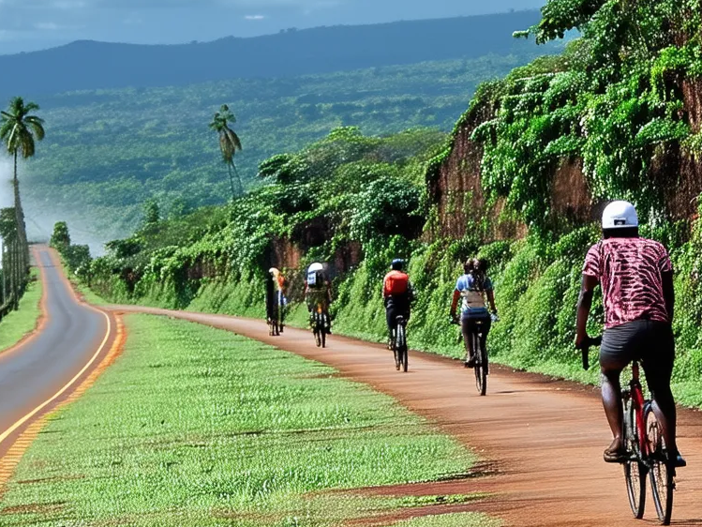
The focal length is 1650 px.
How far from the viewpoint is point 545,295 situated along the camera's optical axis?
2958 cm

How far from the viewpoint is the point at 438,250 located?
42413 mm

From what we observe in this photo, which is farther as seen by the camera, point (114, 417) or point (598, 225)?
point (598, 225)

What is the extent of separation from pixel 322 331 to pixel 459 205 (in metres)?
5.56

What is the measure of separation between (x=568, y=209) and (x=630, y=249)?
20714mm

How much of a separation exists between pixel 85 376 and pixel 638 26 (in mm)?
14472

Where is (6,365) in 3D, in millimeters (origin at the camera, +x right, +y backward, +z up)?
(-8988, -43516, -2653)

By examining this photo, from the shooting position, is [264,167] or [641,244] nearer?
[641,244]

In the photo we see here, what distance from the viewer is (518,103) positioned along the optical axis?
33302mm

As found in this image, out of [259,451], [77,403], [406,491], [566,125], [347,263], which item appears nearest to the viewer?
[406,491]

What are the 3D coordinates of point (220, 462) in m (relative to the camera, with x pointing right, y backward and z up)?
(-1.24, -15.78, -1.90)

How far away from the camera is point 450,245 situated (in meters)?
40.7

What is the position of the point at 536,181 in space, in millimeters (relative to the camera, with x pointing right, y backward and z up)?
(3590, -31864, 1588)

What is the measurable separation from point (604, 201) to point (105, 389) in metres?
9.25

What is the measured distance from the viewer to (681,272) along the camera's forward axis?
922 inches

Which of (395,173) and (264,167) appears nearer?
(395,173)

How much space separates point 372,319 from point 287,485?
1380 inches

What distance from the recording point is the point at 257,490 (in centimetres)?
1350

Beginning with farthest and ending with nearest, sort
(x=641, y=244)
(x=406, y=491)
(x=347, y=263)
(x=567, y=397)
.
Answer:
1. (x=347, y=263)
2. (x=567, y=397)
3. (x=406, y=491)
4. (x=641, y=244)

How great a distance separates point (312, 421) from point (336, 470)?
509 cm

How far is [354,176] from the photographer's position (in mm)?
64379

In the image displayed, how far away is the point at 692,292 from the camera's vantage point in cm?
2277

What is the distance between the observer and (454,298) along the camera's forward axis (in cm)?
2199
